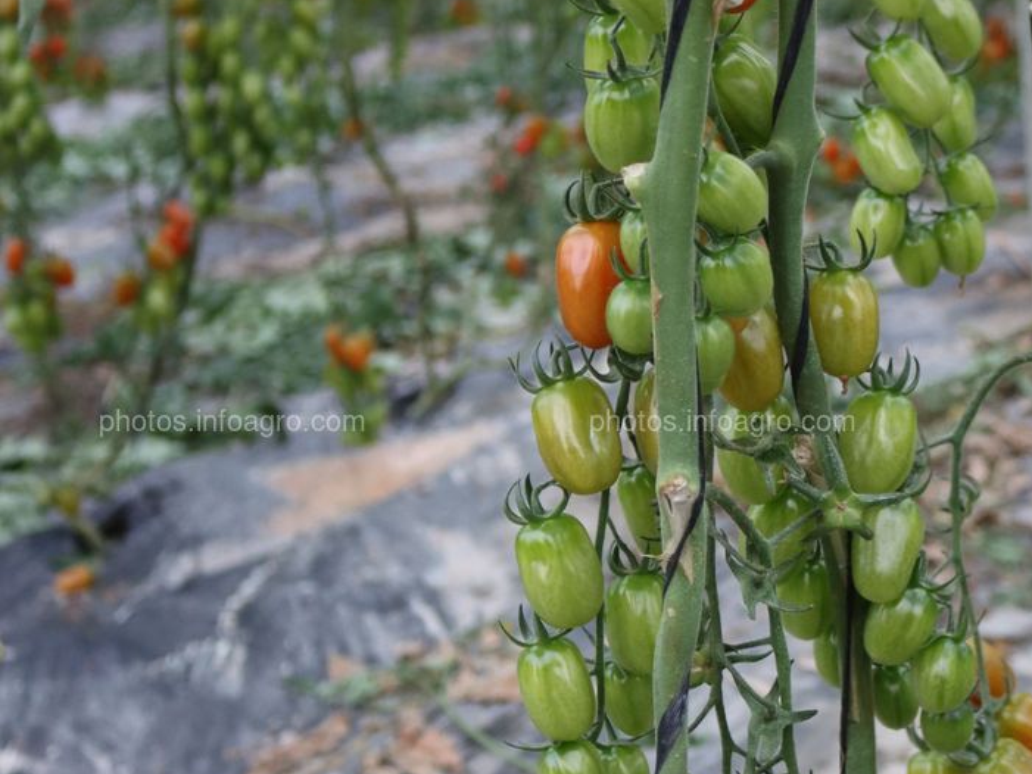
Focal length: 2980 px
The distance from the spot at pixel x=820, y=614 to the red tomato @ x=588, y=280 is 0.140m.
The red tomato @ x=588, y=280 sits 0.848m from the camera.
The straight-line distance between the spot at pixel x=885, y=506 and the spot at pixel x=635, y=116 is 0.145m.
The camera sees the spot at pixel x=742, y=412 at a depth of 0.891m.
